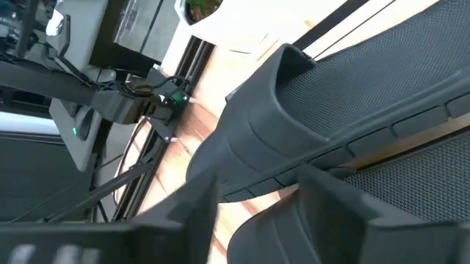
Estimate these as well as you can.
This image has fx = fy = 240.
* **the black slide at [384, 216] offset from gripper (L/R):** right 27 millimeters
